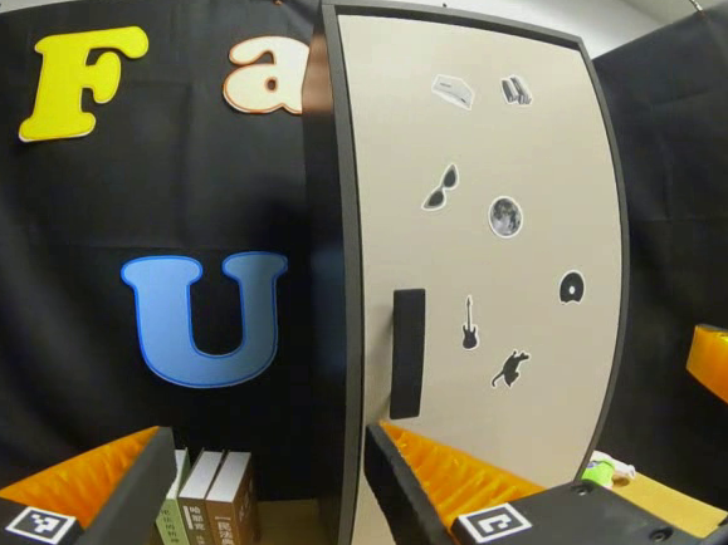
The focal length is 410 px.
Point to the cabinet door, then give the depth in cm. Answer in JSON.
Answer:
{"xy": [484, 273], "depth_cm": 40.2}

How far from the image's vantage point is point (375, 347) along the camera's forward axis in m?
0.390

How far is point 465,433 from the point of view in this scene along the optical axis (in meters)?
0.413

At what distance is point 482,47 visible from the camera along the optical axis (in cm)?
39.1

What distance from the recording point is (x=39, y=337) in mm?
583

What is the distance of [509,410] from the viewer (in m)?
0.422

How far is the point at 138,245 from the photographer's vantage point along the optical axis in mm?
675

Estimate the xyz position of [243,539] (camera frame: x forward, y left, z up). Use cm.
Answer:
(46.8, 14.7, -47.0)

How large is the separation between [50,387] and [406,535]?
82.8 centimetres

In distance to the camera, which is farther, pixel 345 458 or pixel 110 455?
pixel 345 458

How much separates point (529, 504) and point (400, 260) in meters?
0.315

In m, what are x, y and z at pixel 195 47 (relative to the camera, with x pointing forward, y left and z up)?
(0.694, 0.342, 0.565)

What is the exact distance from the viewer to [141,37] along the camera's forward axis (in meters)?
0.639

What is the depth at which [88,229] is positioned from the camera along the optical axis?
62.9cm

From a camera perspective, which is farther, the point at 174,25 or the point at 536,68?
the point at 174,25

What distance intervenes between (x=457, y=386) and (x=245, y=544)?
17.65 inches

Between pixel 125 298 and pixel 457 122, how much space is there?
66.5 cm
